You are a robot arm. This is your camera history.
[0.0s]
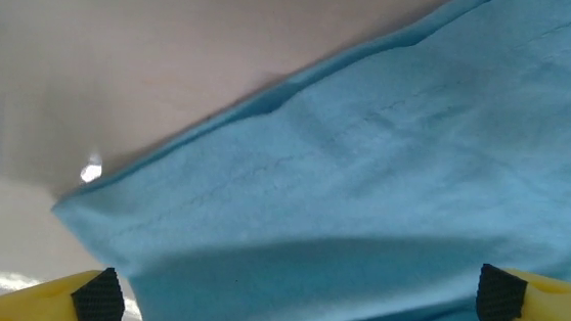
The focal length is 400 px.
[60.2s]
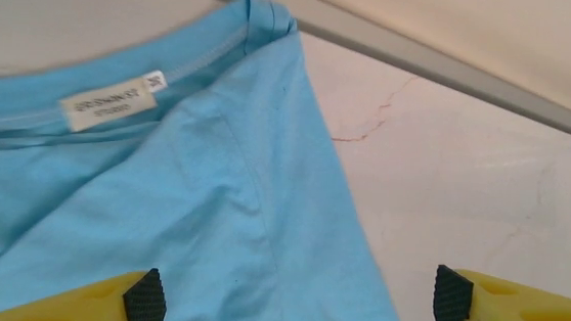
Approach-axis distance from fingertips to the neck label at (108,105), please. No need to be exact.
Estimated 12 centimetres.
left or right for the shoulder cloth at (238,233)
Going by the photo, left.
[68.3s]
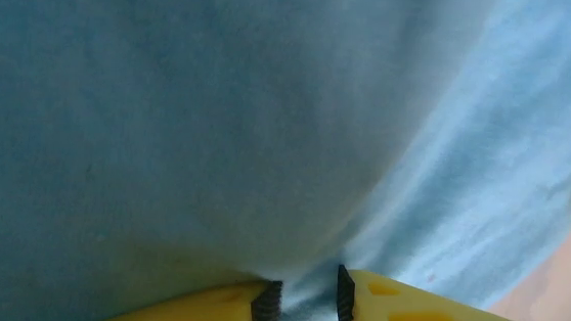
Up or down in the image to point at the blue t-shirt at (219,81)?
Shift up.
